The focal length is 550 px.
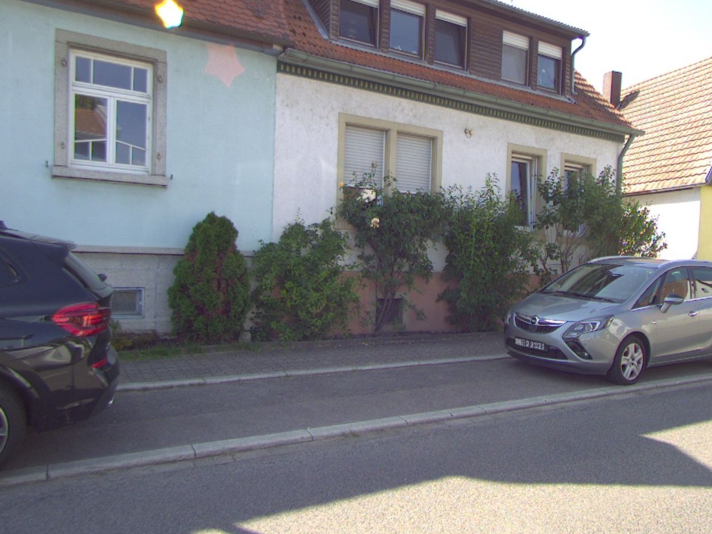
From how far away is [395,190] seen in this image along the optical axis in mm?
9546

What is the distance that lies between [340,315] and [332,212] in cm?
180

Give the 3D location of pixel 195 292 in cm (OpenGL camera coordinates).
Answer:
(-227, -35, -789)

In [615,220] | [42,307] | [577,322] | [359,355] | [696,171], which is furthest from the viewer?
[696,171]

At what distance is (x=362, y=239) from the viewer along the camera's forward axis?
966 centimetres

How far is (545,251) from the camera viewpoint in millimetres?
11086

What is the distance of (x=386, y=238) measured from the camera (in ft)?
32.2

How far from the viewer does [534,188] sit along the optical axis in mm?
12026

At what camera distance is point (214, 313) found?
8.03 metres

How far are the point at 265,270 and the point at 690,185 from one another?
12.8 metres

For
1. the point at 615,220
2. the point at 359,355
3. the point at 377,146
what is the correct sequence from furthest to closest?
the point at 615,220
the point at 377,146
the point at 359,355

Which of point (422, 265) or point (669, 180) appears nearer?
point (422, 265)

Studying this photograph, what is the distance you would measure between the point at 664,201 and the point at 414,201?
33.3 ft

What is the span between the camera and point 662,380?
7.34 m

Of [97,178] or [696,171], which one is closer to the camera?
[97,178]

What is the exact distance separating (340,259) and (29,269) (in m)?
6.36

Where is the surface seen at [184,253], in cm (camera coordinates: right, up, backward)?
(-252, 18, -823)

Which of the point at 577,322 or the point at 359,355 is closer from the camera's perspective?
the point at 577,322

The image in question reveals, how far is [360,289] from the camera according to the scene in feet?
33.0

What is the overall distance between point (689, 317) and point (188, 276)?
7188mm

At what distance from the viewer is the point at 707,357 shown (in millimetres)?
8858

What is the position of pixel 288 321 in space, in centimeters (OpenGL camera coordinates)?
(-112, -87, -915)

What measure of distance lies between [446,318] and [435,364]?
3.44m
